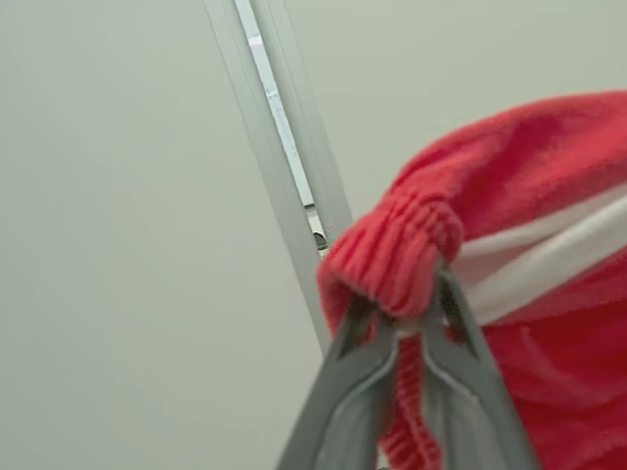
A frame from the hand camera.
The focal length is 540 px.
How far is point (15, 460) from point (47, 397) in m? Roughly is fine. 0.07
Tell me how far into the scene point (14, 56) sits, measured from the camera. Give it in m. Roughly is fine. 0.59
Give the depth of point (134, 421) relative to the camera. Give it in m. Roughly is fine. 0.58
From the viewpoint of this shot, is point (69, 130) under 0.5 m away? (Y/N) N
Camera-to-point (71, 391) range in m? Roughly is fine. 0.57
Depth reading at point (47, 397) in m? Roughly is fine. 0.57
